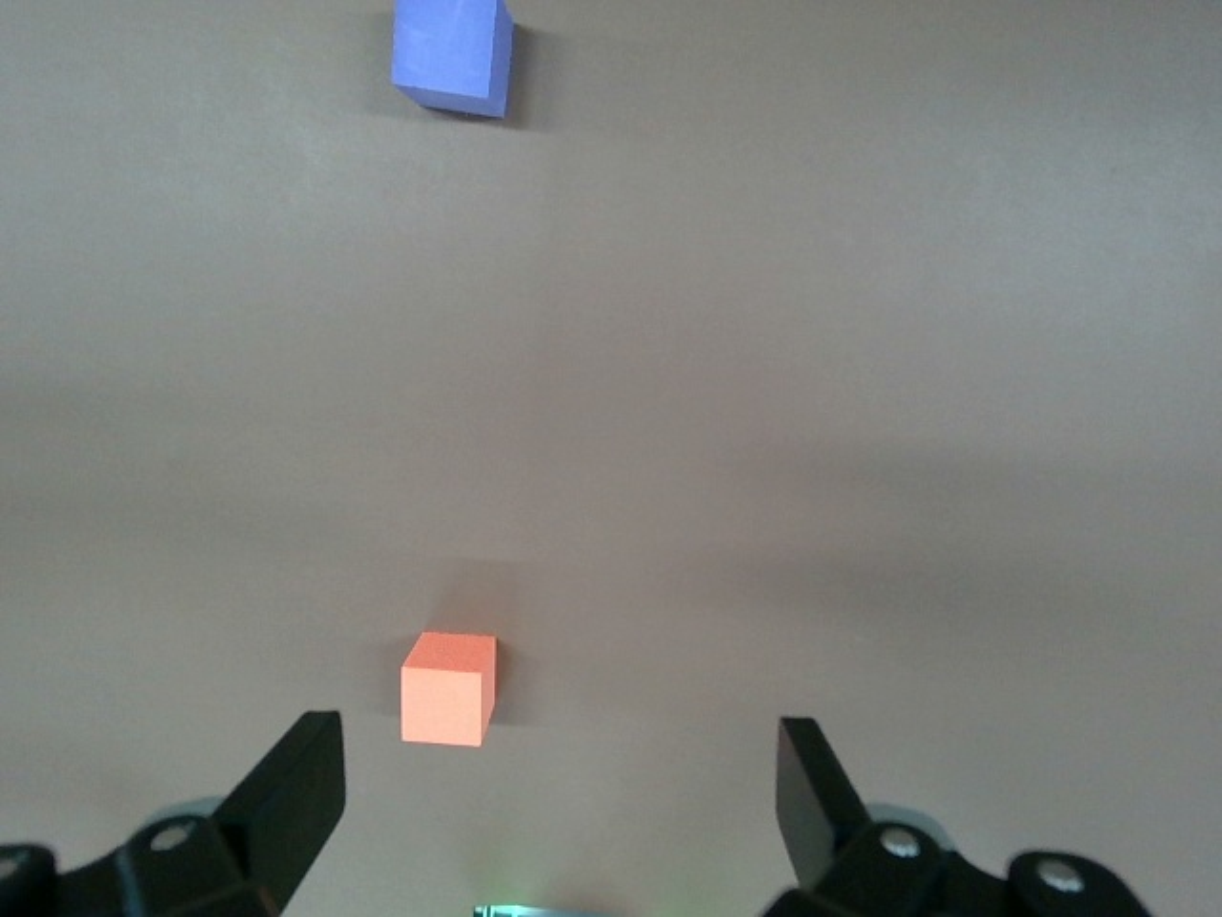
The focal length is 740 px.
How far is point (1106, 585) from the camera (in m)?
0.580
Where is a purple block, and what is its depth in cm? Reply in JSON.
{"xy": [453, 52], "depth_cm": 43.7}
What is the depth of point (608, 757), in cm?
62.7
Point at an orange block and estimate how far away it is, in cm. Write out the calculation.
Position in the image: (449, 688)
Opposite edges: (448, 633), (448, 744)
Size in pixels = 744 - 633 = 111 px
Real size ~ 8.4 cm
Depth = focal length * real size / size in pixels = 740 * 8.4 / 111 = 56.0 cm
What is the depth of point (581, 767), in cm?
63.0
